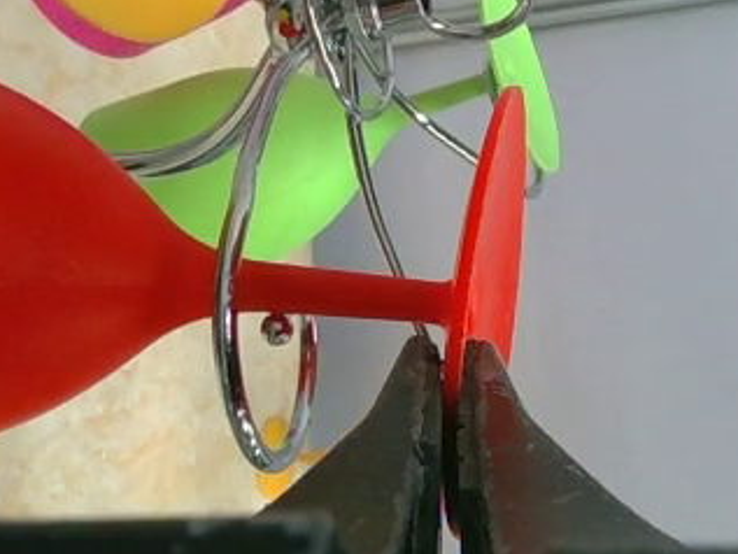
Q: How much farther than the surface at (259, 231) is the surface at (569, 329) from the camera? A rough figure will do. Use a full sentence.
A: Seen from the camera, the surface at (569, 329) lies further off than the surface at (259, 231) by about 556 millimeters.
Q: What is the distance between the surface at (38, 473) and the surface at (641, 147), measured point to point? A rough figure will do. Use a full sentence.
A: Going straight from the surface at (38, 473) to the surface at (641, 147) covers 624 millimeters.
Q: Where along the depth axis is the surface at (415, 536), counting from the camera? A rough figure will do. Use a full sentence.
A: The camera is separated from the surface at (415, 536) by 74 millimeters.
